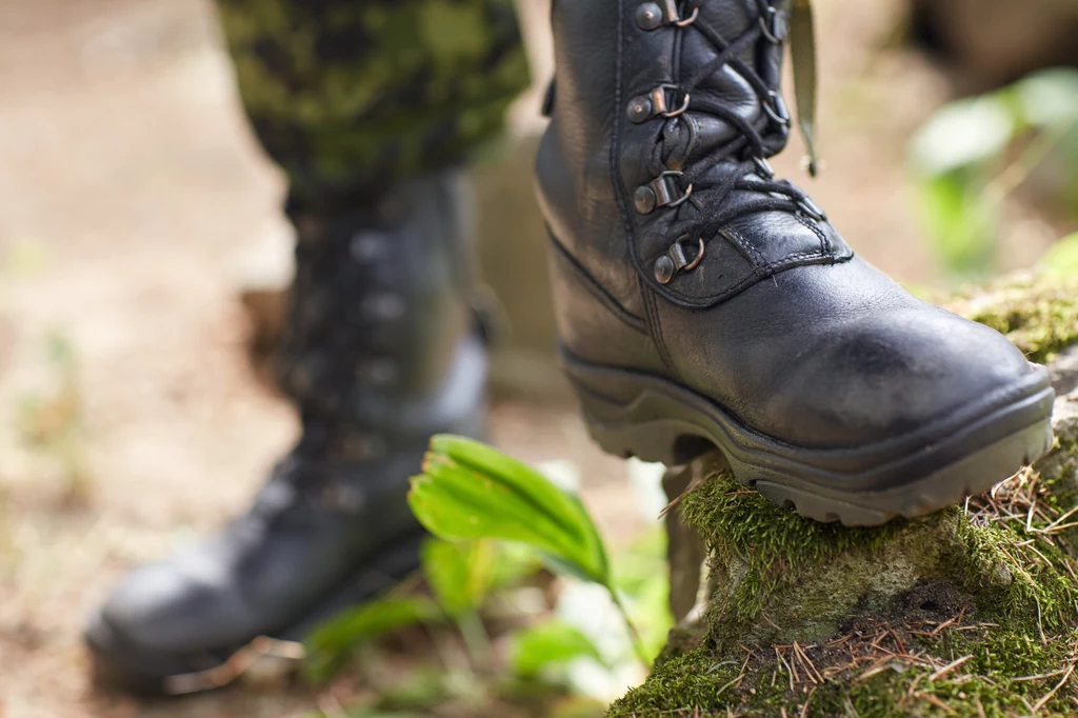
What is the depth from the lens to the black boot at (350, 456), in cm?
205.8
